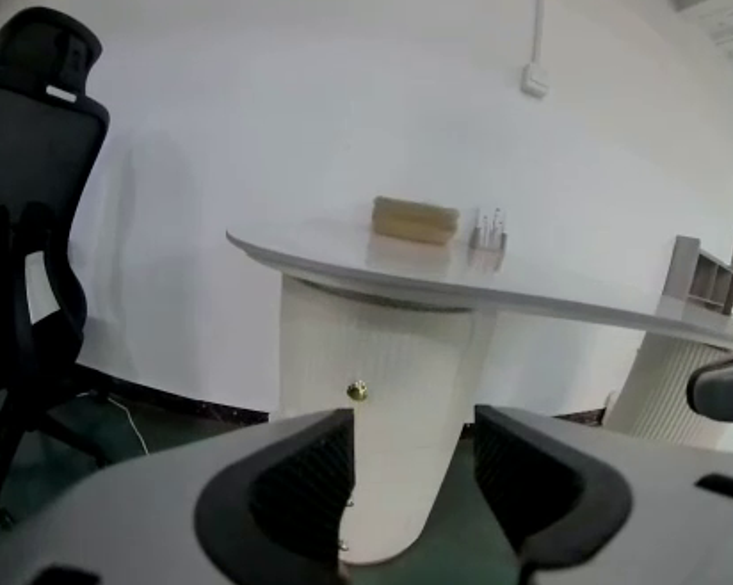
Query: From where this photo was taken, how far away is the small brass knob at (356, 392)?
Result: 0.310 metres
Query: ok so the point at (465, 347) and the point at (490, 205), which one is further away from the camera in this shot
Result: the point at (490, 205)
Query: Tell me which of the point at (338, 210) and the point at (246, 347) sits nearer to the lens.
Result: the point at (338, 210)
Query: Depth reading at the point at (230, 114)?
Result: 0.623 metres
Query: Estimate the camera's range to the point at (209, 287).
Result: 0.758 metres
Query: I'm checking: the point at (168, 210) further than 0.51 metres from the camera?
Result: yes
